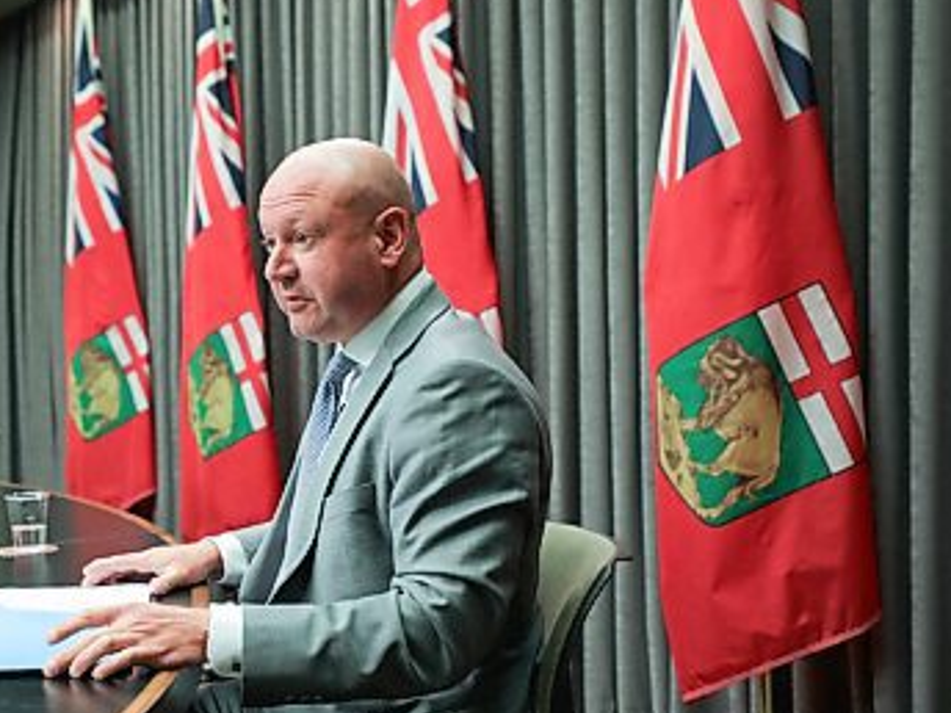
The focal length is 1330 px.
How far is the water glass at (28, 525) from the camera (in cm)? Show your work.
Endpoints: (28, 490), (28, 553)
Real span ≈ 10.2 cm
Apparent span = 553 − 490 = 63 px
Distance from the camera = focal length × real span / apparent span = 1330 × 10.2 / 63 = 215.3 cm
